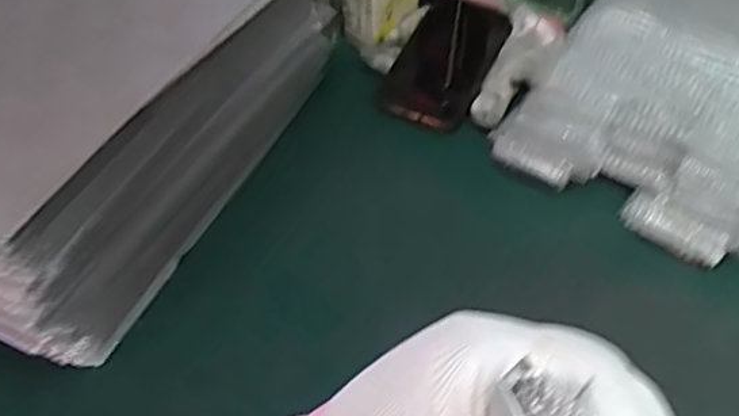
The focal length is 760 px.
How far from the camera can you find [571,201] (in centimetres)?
62.0

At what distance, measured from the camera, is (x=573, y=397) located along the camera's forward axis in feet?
0.57

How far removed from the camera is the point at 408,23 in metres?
0.75

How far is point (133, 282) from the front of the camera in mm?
560

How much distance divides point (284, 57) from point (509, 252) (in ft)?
0.79

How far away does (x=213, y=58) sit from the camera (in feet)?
1.81

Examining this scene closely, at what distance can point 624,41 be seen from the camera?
0.62 m

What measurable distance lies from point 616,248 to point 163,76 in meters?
0.36

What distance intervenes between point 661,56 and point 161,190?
40.5cm

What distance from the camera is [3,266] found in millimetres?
456

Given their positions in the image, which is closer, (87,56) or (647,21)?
(87,56)

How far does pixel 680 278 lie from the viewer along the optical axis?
22.22 inches

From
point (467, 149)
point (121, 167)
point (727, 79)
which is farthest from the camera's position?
point (467, 149)

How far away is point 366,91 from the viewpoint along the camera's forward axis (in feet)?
2.41

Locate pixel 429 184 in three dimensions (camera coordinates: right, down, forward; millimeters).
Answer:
(55, -19, 658)

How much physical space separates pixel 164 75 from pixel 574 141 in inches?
12.37

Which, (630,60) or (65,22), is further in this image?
(630,60)

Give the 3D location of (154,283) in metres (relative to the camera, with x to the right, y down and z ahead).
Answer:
(-0.157, 0.058, 0.589)

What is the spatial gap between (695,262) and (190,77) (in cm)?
39.7

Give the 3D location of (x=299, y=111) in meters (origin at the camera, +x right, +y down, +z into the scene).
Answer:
(-0.058, -0.084, 0.694)

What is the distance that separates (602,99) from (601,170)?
57 mm

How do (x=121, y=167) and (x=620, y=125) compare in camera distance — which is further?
(x=620, y=125)

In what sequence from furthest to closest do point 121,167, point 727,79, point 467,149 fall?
point 467,149 > point 727,79 > point 121,167
